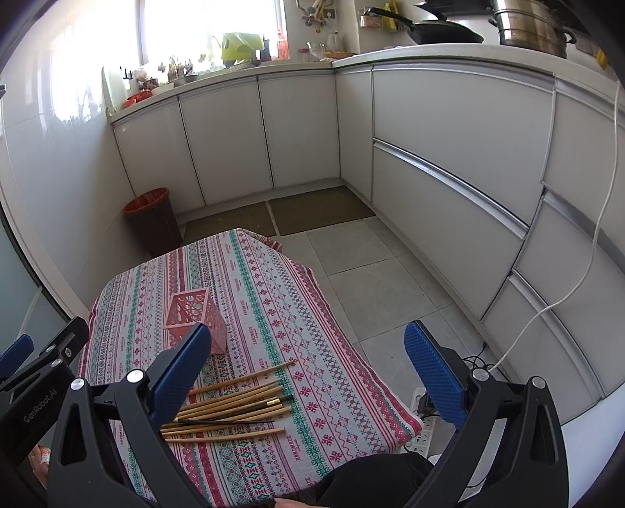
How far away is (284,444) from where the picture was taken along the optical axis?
0.27 metres

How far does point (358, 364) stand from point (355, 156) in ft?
3.44

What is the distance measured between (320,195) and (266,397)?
1237 millimetres

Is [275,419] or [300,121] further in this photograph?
[300,121]

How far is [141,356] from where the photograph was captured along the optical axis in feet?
1.27

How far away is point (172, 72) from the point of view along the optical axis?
111.9cm

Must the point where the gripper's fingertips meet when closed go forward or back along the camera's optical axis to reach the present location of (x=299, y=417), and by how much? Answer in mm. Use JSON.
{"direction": "forward", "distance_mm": 176}

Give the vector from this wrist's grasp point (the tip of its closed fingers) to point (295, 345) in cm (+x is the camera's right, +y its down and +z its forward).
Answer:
(-2.4, 11.7, 27.7)

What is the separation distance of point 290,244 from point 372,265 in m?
0.38

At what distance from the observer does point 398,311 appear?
0.75 meters

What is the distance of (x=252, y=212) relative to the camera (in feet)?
4.38

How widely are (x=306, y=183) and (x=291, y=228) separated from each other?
0.38 metres

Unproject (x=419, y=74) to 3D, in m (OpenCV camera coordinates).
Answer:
(0.331, -0.552, 0.508)

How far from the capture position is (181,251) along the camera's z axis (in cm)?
63.4

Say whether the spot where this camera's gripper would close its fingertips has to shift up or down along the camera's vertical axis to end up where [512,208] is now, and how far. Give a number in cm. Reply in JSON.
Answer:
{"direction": "up", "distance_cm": 15.0}

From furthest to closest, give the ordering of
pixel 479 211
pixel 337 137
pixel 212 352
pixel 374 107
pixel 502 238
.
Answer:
pixel 337 137
pixel 374 107
pixel 479 211
pixel 502 238
pixel 212 352

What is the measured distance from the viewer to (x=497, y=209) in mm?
440

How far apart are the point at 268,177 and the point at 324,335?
1105mm

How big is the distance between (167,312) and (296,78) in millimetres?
1211

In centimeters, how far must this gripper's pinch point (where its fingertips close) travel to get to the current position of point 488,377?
9.4

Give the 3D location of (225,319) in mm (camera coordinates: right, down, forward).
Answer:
(-170, 125, 461)

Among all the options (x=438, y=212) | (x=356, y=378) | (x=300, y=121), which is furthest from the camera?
(x=300, y=121)

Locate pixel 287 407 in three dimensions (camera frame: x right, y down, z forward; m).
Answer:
(-0.032, 0.228, 0.318)

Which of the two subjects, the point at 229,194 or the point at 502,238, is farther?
the point at 229,194

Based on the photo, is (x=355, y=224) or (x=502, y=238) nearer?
(x=502, y=238)

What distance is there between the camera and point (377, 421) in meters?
0.28

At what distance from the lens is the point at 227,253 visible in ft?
2.04
